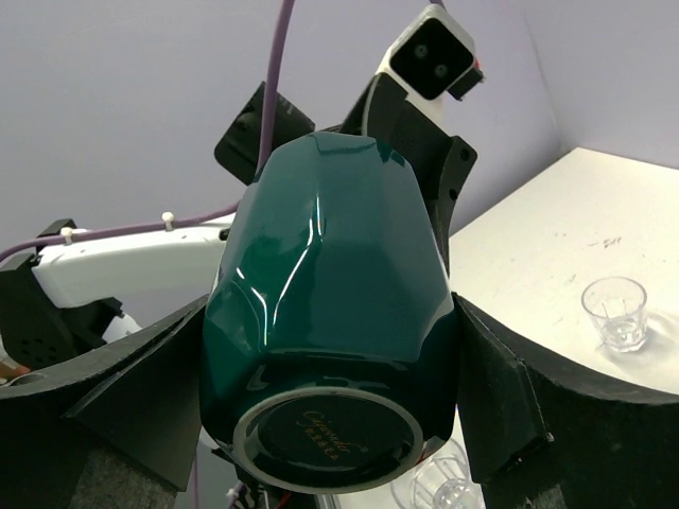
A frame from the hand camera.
The depth of point x=477, y=333 exceeds that of point x=56, y=404 by 4 centimetres.
From the viewpoint of this photo, point x=574, y=142 is 84 centimetres away.
The z-distance from the camera to point x=476, y=413 is 11 centimetres.
The camera is separated from point x=260, y=39 by 64 centimetres.
From the camera's viewpoint, the closer of point x=170, y=23 and point x=196, y=284 is point x=196, y=284.
Straight-line distance, point x=476, y=413 to point x=196, y=284: 32 centimetres.
